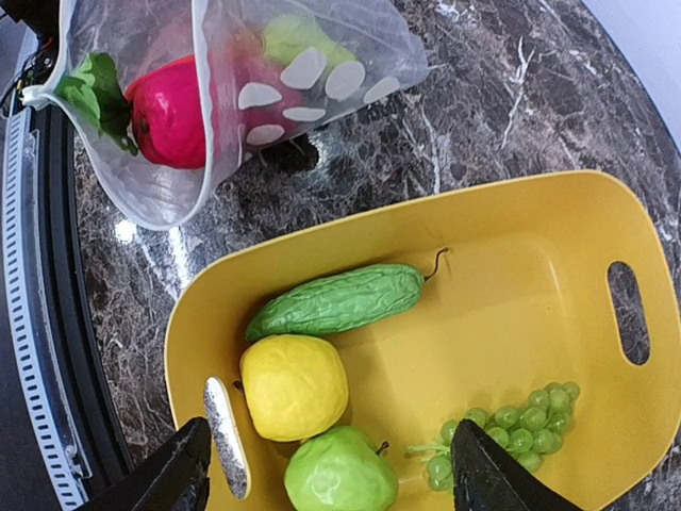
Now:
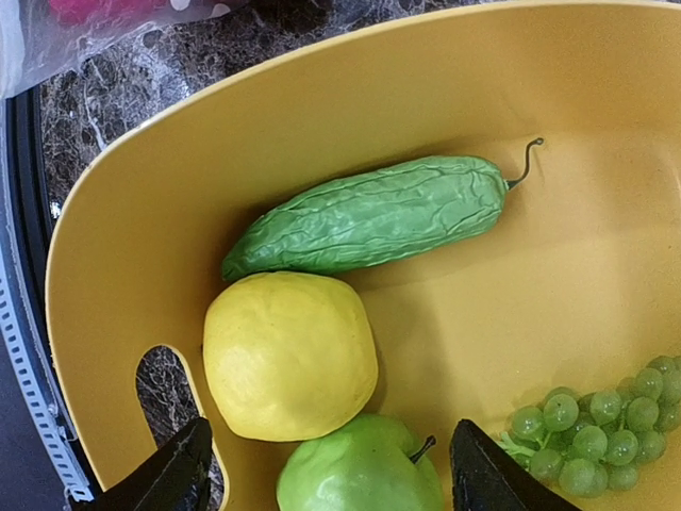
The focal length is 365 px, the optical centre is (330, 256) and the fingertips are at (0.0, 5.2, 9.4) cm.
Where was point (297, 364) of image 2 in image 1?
[304, 382]
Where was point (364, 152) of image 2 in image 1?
[335, 263]
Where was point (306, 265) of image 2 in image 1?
[302, 331]
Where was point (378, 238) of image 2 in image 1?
[345, 314]
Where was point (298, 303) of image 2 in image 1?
[303, 350]
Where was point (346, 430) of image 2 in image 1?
[330, 433]
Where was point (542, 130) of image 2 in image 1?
[448, 242]
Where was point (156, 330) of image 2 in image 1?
[210, 368]
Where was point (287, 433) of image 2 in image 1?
[296, 428]
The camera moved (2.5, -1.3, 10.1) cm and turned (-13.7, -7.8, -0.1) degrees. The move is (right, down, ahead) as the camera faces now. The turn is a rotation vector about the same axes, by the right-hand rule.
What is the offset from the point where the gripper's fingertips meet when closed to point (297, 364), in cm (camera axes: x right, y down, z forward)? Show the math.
Same point in image 1: (304, 382)
Lens distortion: too large to triangulate
Depth by eye ≈ 12.1 cm
Right of the camera = (x - centre x) * depth / focal length = (297 - 330) * 12.1 / 365 = -1.1 cm
Down from the camera = (y - centre y) * depth / focal length = (364 - 256) * 12.1 / 365 = 3.6 cm
Offset = (right, down, depth) - fingertips = (-1.1, 3.6, 12.1) - (0.0, 5.2, 9.4) = (-1.1, -1.6, 2.7) cm
Would closing now pinch that exact spot? no
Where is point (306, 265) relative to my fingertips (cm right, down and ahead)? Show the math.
Same point in image 1: (302, 331)
Lens distortion: small
Corrected for the turn = (302, 331) rotated by (13.7, 7.8, 0.1) degrees = (352, 243)
Disparity in x = 352 - 306 = 46 px
Pixels from centre = 352 - 330 = 22 px
Depth = (focal length * move right - pixels from centre * move ahead) / disparity = (365 * 2.5 - 22 * 10.1) / 46 = (912.5 - 222.2) / 46 = 690.3 / 46 = 15.0 cm
Right of the camera = (x - centre x) * depth / focal length = (306 - 330) * 15.0 / 365 = -1.0 cm
Down from the camera = (y - centre y) * depth / focal length = (265 - 256) * 15.0 / 365 = 0.4 cm
Offset = (right, down, depth) - fingertips = (-1.0, 0.4, 15.0) - (0.0, 5.2, 9.4) = (-1.0, -4.8, 5.6) cm
Would closing now pinch that exact spot? no
